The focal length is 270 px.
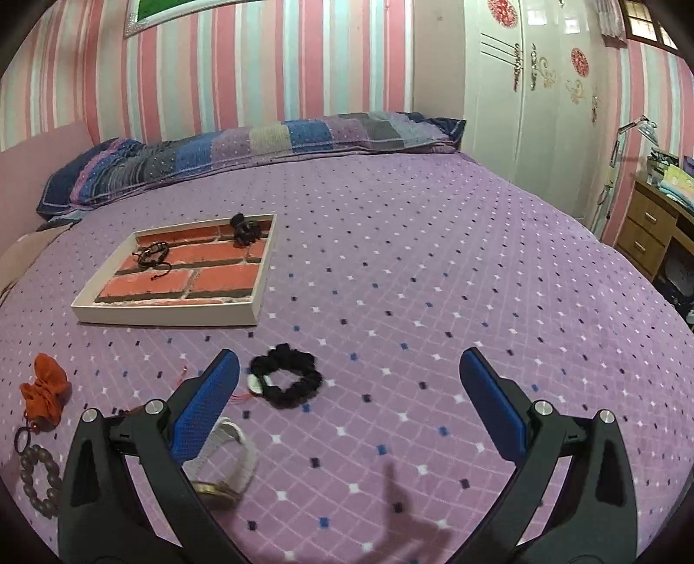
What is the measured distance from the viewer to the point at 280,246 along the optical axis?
17.09 inches

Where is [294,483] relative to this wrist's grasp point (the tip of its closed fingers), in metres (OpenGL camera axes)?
(-0.039, -0.115, -0.022)

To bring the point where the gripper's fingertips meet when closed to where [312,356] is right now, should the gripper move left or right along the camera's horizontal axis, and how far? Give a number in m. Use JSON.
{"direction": "left", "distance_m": 0.032}

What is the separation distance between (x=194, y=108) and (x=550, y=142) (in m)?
2.193

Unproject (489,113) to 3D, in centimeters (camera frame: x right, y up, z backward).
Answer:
(71.6, 82.0, -102.0)

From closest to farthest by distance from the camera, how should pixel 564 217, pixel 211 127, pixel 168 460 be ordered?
pixel 168 460, pixel 564 217, pixel 211 127

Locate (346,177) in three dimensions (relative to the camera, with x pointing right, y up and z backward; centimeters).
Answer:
(0.2, 29.2, -75.3)

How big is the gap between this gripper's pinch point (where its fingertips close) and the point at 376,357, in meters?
0.135

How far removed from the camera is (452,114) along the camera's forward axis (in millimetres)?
1104

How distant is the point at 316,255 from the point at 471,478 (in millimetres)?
353

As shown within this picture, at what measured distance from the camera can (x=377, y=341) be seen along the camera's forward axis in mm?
272

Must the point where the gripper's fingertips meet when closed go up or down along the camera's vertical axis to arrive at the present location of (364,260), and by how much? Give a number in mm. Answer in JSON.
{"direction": "up", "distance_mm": 60}

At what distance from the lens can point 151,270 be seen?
0.375 metres

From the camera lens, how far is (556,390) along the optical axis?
190mm

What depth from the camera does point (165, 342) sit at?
25.9 cm

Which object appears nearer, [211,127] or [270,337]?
[270,337]

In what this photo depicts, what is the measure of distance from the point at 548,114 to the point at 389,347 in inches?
67.71

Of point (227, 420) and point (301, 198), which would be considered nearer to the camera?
point (227, 420)

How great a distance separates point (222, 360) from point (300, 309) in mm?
218

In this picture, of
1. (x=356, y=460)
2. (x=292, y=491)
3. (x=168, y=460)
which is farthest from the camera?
(x=356, y=460)

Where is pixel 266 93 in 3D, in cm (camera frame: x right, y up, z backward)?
(-47.6, 109.1, -128.2)

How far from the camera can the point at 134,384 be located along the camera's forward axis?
0.205 meters

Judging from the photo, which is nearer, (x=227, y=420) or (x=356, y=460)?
(x=356, y=460)

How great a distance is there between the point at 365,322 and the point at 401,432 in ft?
0.438

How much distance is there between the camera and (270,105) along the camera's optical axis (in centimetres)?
133.1

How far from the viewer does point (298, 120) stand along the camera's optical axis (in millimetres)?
1224

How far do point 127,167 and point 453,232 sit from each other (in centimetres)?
131.2
